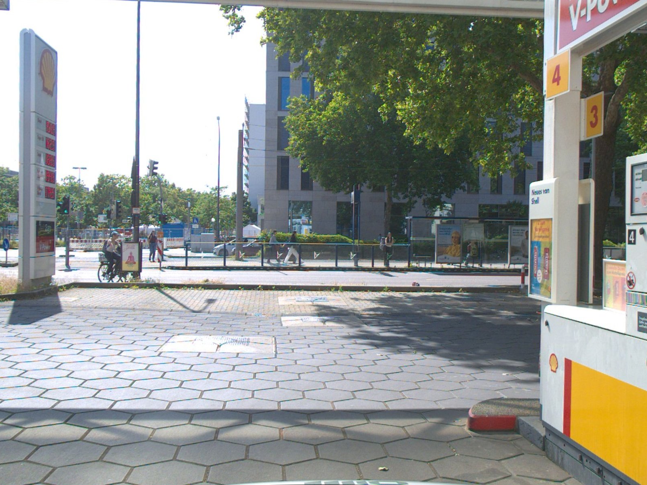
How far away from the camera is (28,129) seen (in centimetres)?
1592

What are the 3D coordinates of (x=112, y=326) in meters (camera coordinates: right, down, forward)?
(-3.50, 1.33, 10.80)

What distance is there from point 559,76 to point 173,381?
464 centimetres

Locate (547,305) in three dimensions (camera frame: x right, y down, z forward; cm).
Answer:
(172, 46, 502)

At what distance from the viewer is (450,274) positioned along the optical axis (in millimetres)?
29738

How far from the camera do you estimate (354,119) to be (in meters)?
50.6

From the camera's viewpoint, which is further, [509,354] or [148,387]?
[509,354]

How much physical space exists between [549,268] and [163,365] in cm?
481

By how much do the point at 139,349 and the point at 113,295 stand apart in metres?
7.23

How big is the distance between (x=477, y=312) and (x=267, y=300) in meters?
4.89

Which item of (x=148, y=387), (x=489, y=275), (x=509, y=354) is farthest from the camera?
(x=489, y=275)

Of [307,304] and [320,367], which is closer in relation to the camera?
[320,367]

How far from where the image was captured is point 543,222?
5.05 m

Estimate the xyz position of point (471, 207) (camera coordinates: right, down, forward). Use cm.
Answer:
(1561, -350, 6893)

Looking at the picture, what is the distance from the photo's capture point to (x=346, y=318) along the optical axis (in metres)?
12.7

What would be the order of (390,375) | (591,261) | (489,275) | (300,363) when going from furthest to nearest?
(489,275) → (300,363) → (390,375) → (591,261)

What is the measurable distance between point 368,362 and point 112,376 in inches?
119

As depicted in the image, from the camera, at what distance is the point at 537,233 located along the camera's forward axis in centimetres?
514

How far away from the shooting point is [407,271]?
3099 centimetres

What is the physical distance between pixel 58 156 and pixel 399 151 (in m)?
42.2

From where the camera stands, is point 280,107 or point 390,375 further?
point 280,107

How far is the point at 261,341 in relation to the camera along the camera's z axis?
9.76 meters

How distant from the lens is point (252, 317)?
13.1 meters
